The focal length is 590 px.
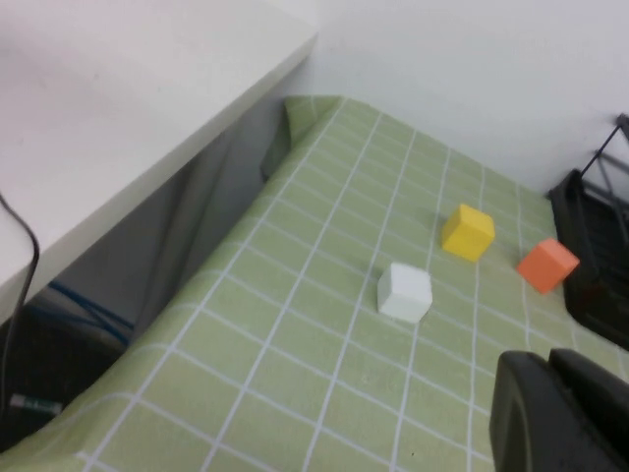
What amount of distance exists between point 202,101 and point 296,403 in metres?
0.293

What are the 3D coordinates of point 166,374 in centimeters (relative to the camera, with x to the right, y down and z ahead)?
(-8.4, 7.6, 34.6)

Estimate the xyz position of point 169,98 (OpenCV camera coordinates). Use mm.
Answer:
(-121, -124, 509)

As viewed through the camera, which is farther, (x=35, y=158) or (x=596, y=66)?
(x=596, y=66)

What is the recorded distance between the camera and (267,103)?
0.897m

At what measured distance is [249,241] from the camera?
1.551ft

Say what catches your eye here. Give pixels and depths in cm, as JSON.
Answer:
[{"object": "yellow cube", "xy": [467, 231], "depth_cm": 57.1}, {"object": "white cube", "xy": [404, 290], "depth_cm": 45.5}]

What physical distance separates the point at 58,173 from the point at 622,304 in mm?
497

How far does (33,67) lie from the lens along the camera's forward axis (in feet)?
1.514

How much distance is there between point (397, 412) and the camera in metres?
0.393

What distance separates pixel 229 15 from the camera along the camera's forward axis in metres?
0.731

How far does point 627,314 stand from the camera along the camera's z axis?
1.839 feet

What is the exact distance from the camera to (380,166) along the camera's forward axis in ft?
2.241

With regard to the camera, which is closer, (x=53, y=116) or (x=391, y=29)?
(x=53, y=116)

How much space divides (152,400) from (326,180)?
0.330 meters

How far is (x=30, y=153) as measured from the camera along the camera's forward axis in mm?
382

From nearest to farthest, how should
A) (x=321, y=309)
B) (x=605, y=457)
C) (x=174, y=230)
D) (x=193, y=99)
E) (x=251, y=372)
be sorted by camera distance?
(x=605, y=457), (x=251, y=372), (x=321, y=309), (x=193, y=99), (x=174, y=230)

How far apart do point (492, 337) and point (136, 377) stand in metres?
0.300
